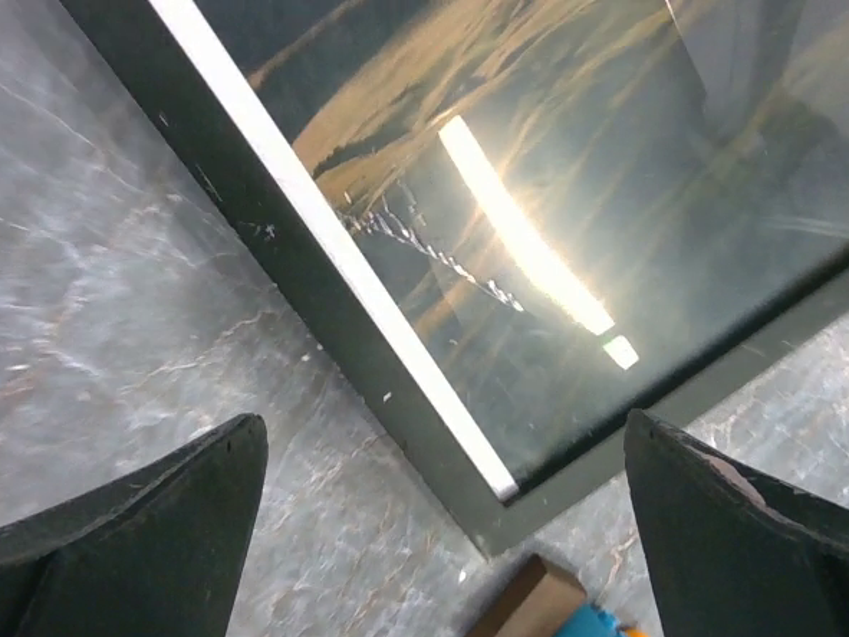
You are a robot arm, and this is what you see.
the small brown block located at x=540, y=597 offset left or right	Right: 44 mm
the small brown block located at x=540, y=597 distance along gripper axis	13 mm
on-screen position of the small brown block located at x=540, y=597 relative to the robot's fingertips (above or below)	Below
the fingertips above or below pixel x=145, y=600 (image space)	Above
